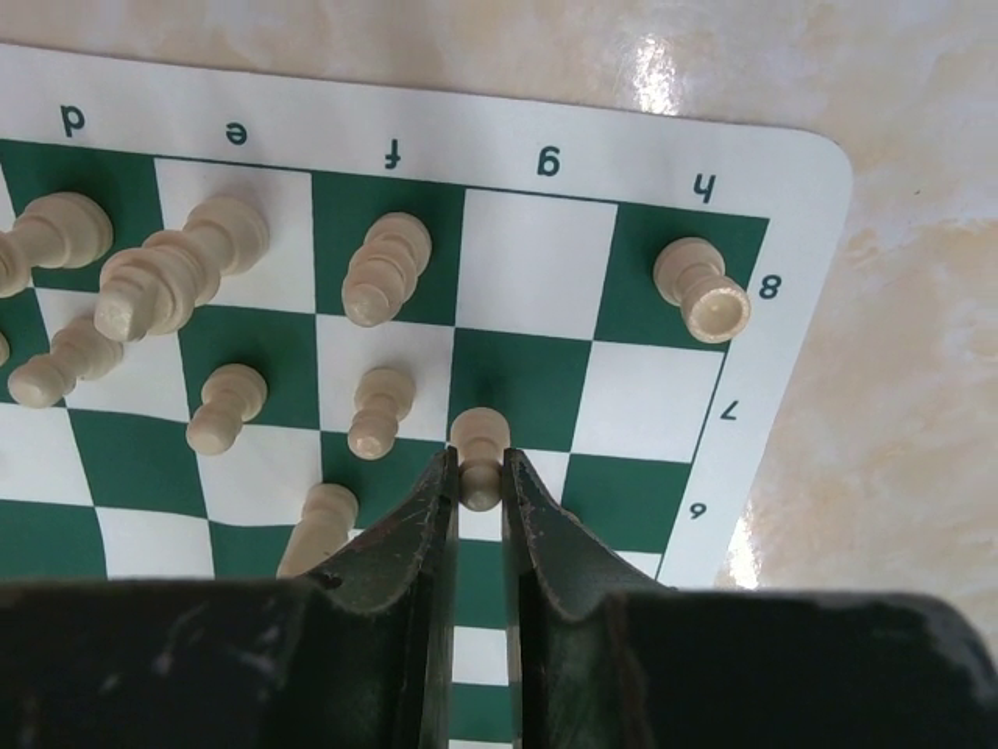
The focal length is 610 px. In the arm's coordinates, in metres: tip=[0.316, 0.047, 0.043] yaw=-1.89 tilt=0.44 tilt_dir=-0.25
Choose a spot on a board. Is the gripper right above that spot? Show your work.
Board: at (535, 319)
Going straight down, the gripper lands at: (485, 436)
Error right in the picture ≈ 0.012 m
Error up in the picture ≈ 0.027 m
Picture right, in the arm's axes = (cos(yaw), sin(yaw)) = (cos(-1.89), sin(-1.89)) = (-0.314, -0.949)
Picture up, in the arm's axes = (-sin(yaw), cos(yaw)) = (0.949, -0.314)
Move = error right × picture right + error up × picture up = 0.012 × (-0.314, -0.949) + 0.027 × (0.949, -0.314) = (0.022, -0.020) m
Target = tip + move = (0.316, 0.047) + (0.022, -0.020) = (0.338, 0.027) m
Distance to move = √(0.022² + (-0.020)²) = 0.030 m
Lined up (within 0.02 m)? 0.030 ≥ 0.02, so no
